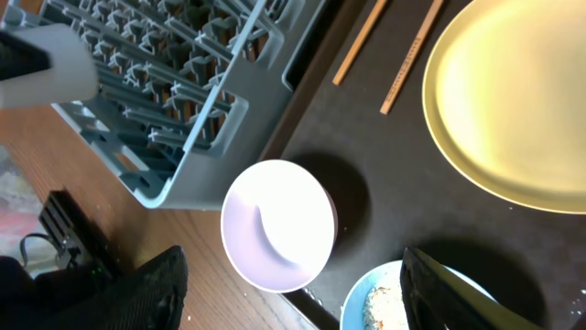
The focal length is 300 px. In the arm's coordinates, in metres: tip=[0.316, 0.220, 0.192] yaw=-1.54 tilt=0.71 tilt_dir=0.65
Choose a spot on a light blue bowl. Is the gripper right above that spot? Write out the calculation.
Light blue bowl: pixel (352, 310)
Spot straight below the gripper: (388, 228)
Error right in the picture ≈ -0.026 m
Error up in the picture ≈ -0.065 m
Picture right, in the arm's axes = (cos(yaw), sin(yaw)) = (cos(-1.54), sin(-1.54)) = (0.031, -1.000)
Picture up, in the arm's axes = (-sin(yaw), cos(yaw)) = (1.000, 0.031)
Move = error right × picture right + error up × picture up = -0.026 × (0.031, -1.000) + (-0.065) × (1.000, 0.031) = (-0.066, 0.024) m
Goal = tip + move = (0.316, 0.220) + (-0.066, 0.024) = (0.250, 0.244) m
Distance to move = √((-0.066)² + 0.024²) = 0.070 m
Lined up (within 0.02 m)? 0.070 ≥ 0.02, so no
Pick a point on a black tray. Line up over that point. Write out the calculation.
Black tray: pixel (414, 205)
Spot straight below the gripper: (388, 228)
Error right in the picture ≈ 0.023 m
Error up in the picture ≈ 0.021 m
Picture right, in the arm's axes = (cos(yaw), sin(yaw)) = (cos(-1.54), sin(-1.54)) = (0.031, -1.000)
Picture up, in the arm's axes = (-sin(yaw), cos(yaw)) = (1.000, 0.031)
Move = error right × picture right + error up × picture up = 0.023 × (0.031, -1.000) + 0.021 × (1.000, 0.031) = (0.022, -0.022) m
Goal = tip + move = (0.316, 0.220) + (0.022, -0.022) = (0.338, 0.198) m
Distance to move = √(0.022² + (-0.022)²) = 0.031 m
Lined up to begin with (within 0.02 m)? 0.031 ≥ 0.02, so no
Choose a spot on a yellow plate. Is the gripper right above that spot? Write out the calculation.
Yellow plate: pixel (505, 78)
Spot straight below the gripper: (388, 228)
Error right in the picture ≈ 0.097 m
Error up in the picture ≈ 0.124 m
Picture right, in the arm's axes = (cos(yaw), sin(yaw)) = (cos(-1.54), sin(-1.54)) = (0.031, -1.000)
Picture up, in the arm's axes = (-sin(yaw), cos(yaw)) = (1.000, 0.031)
Move = error right × picture right + error up × picture up = 0.097 × (0.031, -1.000) + 0.124 × (1.000, 0.031) = (0.127, -0.093) m
Goal = tip + move = (0.316, 0.220) + (0.127, -0.093) = (0.443, 0.127) m
Distance to move = √(0.127² + (-0.093)²) = 0.157 m
Lined up (within 0.02 m)? 0.157 ≥ 0.02, so no
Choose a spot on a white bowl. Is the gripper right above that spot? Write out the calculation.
White bowl: pixel (279, 219)
Spot straight below the gripper: (388, 228)
Error right in the picture ≈ -0.111 m
Error up in the picture ≈ 0.006 m
Picture right, in the arm's axes = (cos(yaw), sin(yaw)) = (cos(-1.54), sin(-1.54)) = (0.031, -1.000)
Picture up, in the arm's axes = (-sin(yaw), cos(yaw)) = (1.000, 0.031)
Move = error right × picture right + error up × picture up = -0.111 × (0.031, -1.000) + 0.006 × (1.000, 0.031) = (0.003, 0.111) m
Goal = tip + move = (0.316, 0.220) + (0.003, 0.111) = (0.319, 0.331) m
Distance to move = √(0.003² + 0.111²) = 0.111 m
Lined up (within 0.02 m)? 0.111 ≥ 0.02, so no
